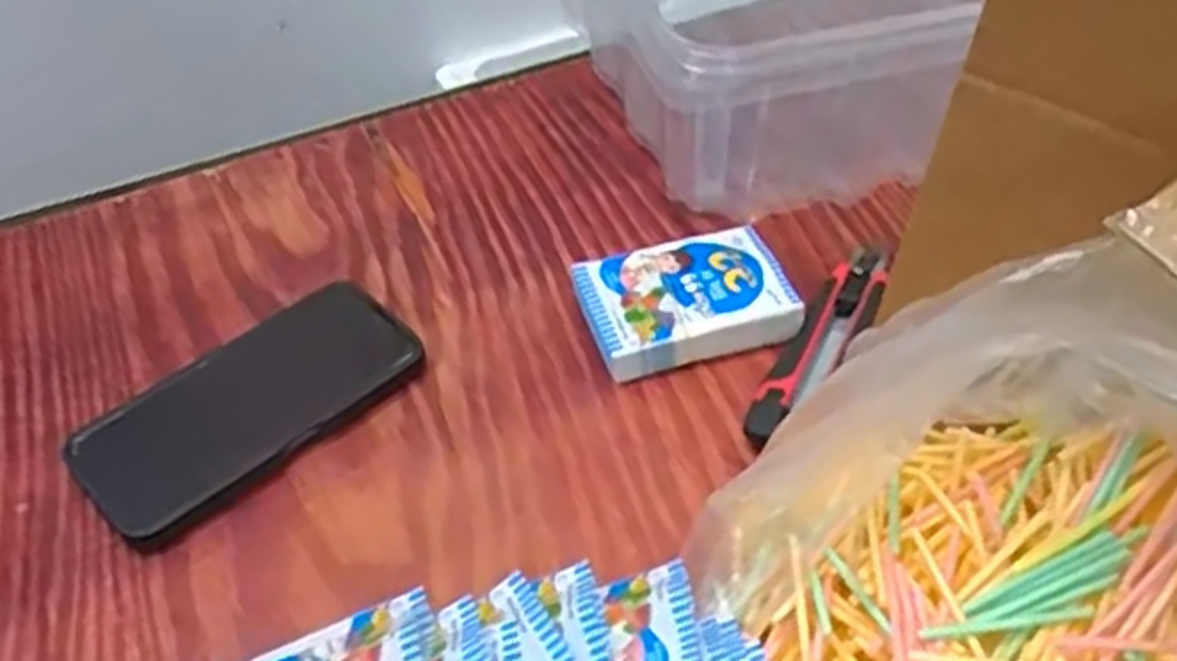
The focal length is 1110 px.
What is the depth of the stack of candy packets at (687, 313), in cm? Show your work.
Edges: (585, 323), (784, 273)
Actual size parallel to the image plane ~ 11.0 cm
Size in pixels = sqrt((784 - 585)**2 + (323 - 273)**2) = 205 px
Depth = focal length * actual size / size in pixels = 1110 * 11.0 / 205 = 59.6 cm
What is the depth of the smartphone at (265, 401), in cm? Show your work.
Edges: (94, 506), (395, 315)
Actual size parallel to the image plane ~ 17.6 cm
Size in pixels = sqrt((395 - 94)**2 + (506 - 315)**2) = 356 px
Depth = focal length * actual size / size in pixels = 1110 * 17.6 / 356 = 54.9 cm
